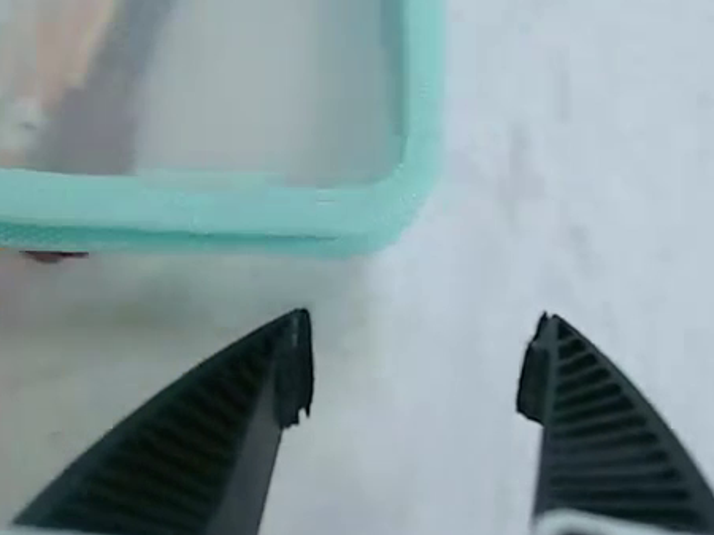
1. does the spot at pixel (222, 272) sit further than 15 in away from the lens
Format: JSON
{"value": false}
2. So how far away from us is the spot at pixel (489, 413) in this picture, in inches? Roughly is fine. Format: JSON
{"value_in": 7}
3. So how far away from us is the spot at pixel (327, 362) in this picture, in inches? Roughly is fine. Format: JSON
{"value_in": 6}
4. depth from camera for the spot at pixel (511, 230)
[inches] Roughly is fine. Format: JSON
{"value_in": 7}
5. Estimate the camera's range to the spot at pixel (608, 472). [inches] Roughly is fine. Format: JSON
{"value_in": 4}
